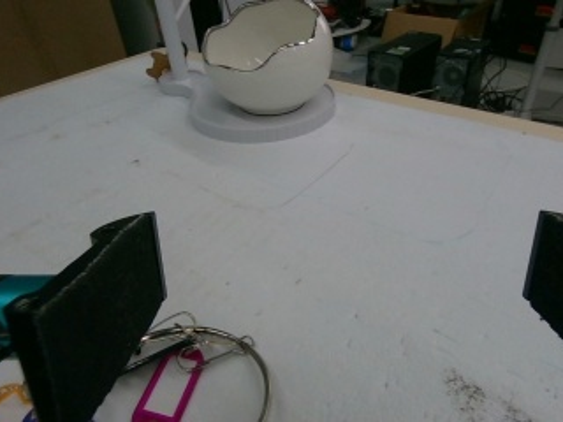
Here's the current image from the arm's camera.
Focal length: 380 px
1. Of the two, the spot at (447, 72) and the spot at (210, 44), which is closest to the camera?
The spot at (210, 44).
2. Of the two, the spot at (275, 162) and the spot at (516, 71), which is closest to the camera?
The spot at (275, 162).
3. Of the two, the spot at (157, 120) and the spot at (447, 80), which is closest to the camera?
The spot at (157, 120).
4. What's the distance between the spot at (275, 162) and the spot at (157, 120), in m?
0.18 metres.
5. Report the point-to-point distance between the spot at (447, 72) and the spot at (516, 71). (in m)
0.86 metres.
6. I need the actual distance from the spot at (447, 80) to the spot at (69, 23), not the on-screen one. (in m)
1.57 metres.
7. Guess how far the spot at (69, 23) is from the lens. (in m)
1.56 metres.
